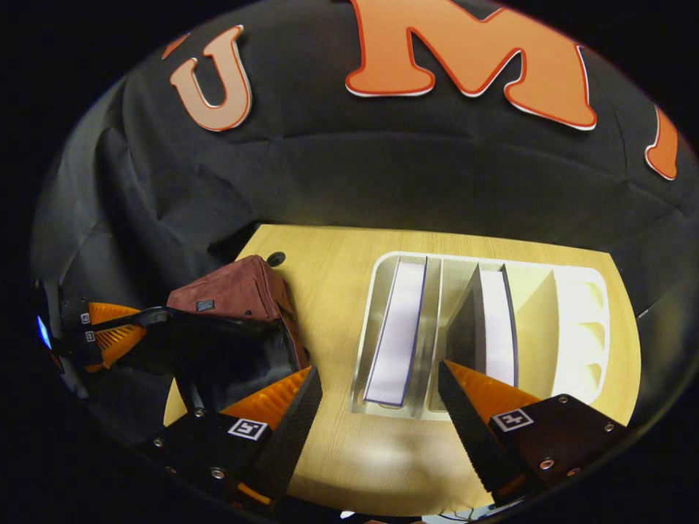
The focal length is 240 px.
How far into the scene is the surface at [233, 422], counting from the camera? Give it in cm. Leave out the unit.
6.6
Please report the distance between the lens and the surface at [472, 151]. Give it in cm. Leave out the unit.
28.8
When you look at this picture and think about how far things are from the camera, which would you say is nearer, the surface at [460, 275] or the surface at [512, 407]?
surface at [512, 407]
